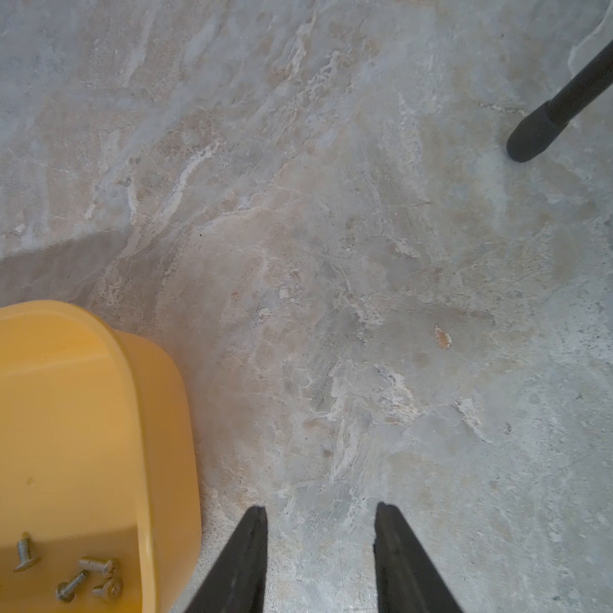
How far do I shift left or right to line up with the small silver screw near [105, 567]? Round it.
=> 0.13 m to the left
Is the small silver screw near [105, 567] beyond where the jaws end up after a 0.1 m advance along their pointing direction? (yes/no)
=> No
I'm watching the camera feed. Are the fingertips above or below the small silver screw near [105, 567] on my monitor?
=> Above
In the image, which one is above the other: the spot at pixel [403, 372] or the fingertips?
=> The spot at pixel [403, 372]
